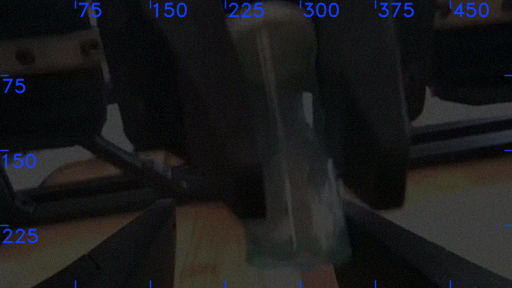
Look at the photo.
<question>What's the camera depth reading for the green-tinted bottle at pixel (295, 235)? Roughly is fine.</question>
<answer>Approximately 9 cm</answer>
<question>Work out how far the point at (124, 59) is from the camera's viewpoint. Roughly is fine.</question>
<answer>Approximately 11 cm</answer>
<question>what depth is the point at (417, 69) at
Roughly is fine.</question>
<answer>Approximately 12 cm</answer>
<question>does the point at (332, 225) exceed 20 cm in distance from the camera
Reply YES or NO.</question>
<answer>NO</answer>
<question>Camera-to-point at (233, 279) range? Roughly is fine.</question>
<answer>Approximately 40 cm</answer>
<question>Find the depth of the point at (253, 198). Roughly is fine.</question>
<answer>Approximately 8 cm</answer>
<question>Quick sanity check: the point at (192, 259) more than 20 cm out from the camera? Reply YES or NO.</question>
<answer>YES</answer>
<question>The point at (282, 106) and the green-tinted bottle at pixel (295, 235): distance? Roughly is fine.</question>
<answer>Approximately 3 cm</answer>
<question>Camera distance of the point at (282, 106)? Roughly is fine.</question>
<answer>Approximately 9 cm</answer>
